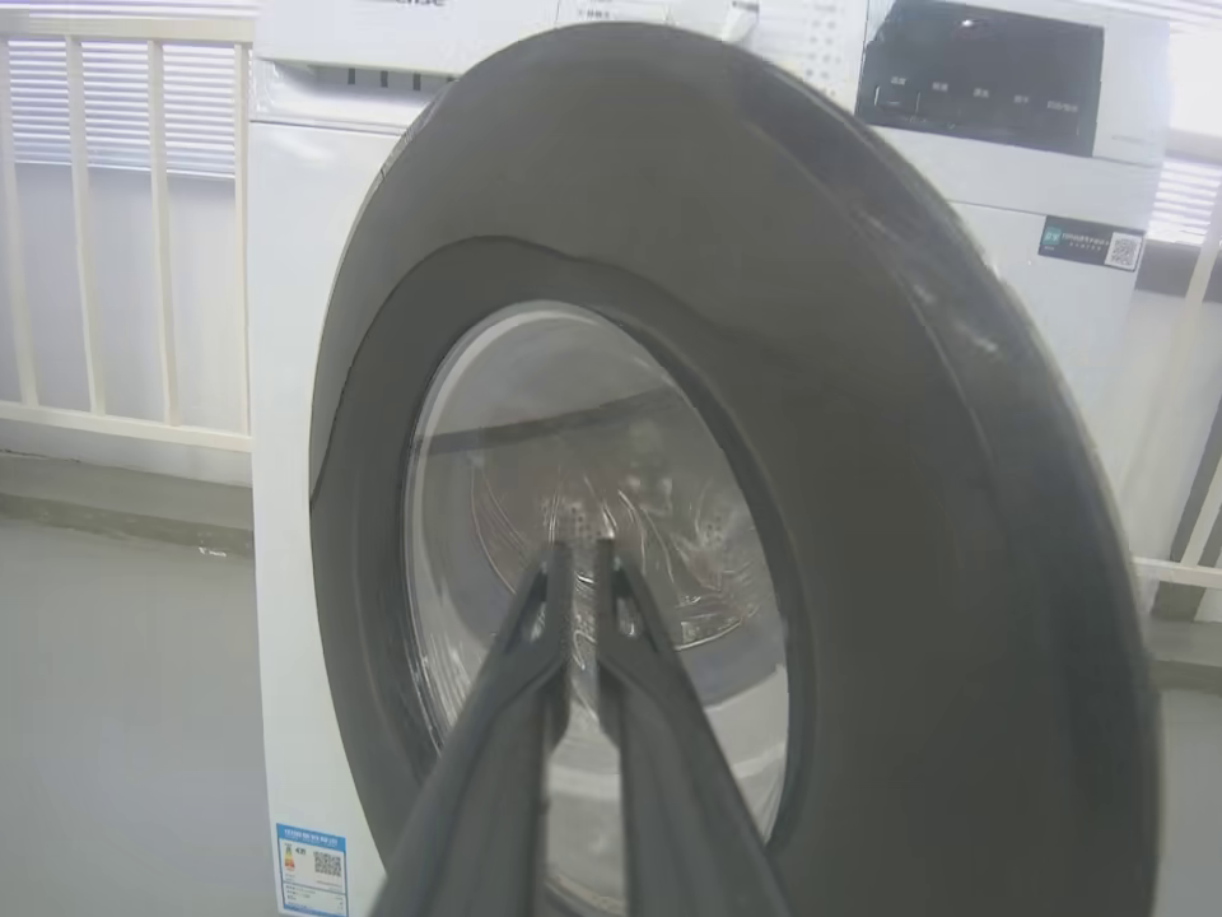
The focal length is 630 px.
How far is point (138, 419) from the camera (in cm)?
140.2
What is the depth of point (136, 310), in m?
1.328
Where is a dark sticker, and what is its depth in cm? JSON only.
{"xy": [1090, 242], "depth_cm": 38.4}
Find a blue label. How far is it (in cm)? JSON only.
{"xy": [309, 870], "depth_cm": 57.2}
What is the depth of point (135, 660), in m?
0.981
